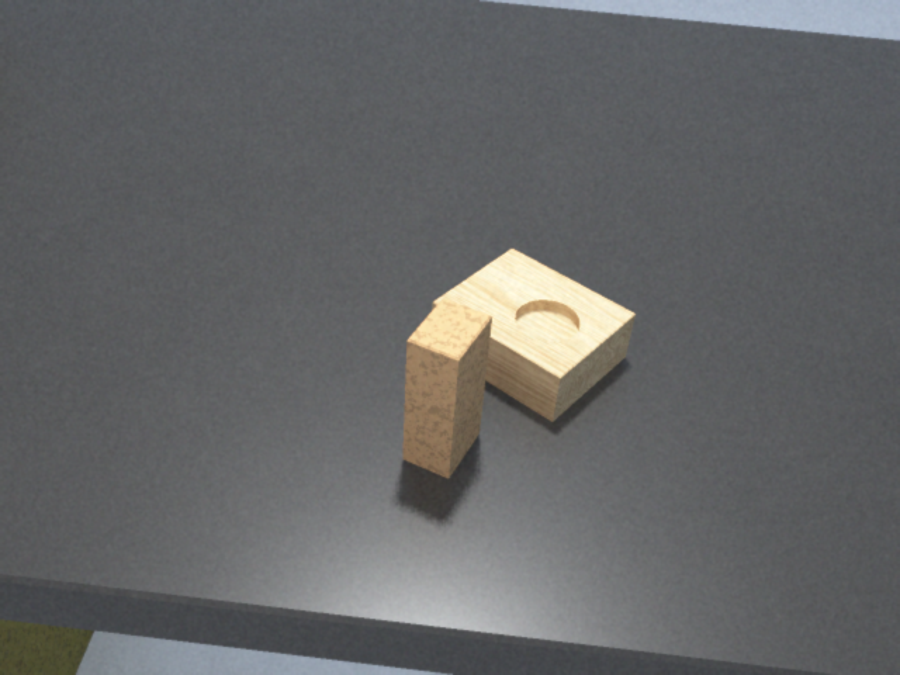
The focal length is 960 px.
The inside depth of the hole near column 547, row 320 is 6 millimetres.
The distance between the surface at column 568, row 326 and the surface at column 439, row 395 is 98 millimetres.
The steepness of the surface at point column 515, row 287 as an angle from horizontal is 0 deg.
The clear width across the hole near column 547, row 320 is 30 millimetres.
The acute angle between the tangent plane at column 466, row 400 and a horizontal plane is 90 deg.
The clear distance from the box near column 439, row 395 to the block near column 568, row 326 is 28 millimetres.
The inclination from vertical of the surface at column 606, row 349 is 1 deg.
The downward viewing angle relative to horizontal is 41 deg.
